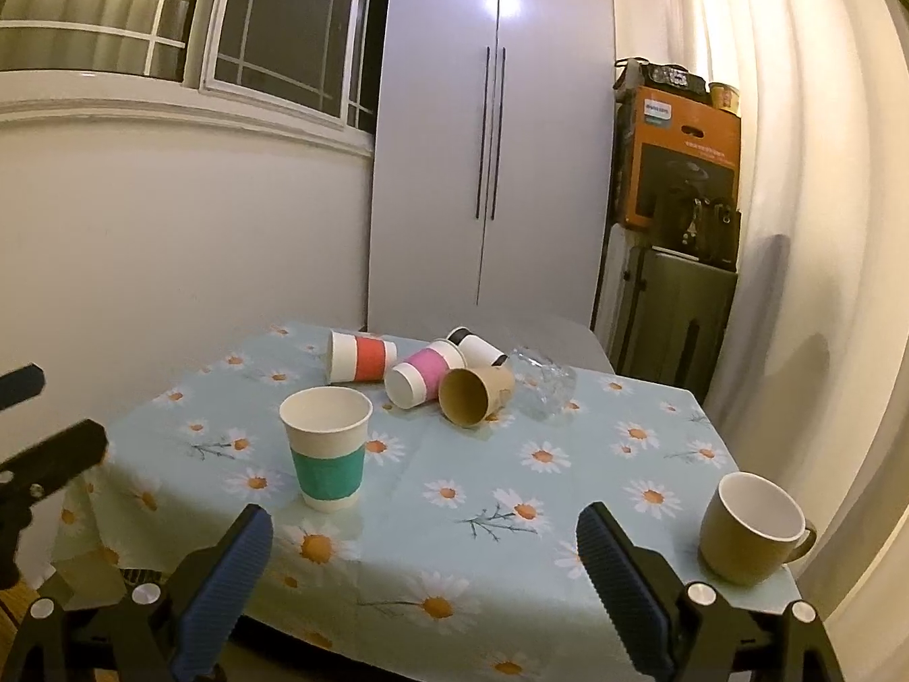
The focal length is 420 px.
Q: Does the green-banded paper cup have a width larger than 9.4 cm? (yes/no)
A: No.
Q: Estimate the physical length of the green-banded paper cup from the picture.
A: Roughly 10.6 cm.
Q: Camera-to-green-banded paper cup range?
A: Roughly 30.5 cm.
